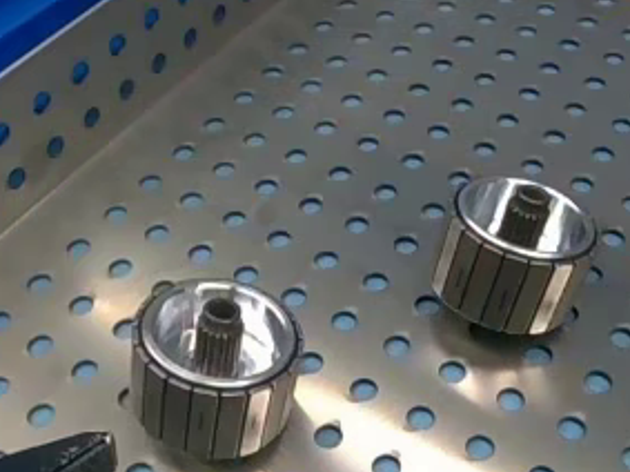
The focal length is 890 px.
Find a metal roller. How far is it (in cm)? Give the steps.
Pixel: (488, 248)
Opposite edges: (494, 328), (536, 182)
Apparent size = sqrt((536 - 494)^2 + (328 - 182)^2) = 152 px
Actual size: about 3.7 cm
Depth = focal length * actual size / apparent size = 890 * 3.7 / 152 = 21.7 cm
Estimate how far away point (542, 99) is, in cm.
29.4
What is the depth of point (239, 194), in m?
0.27
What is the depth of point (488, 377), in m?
0.22
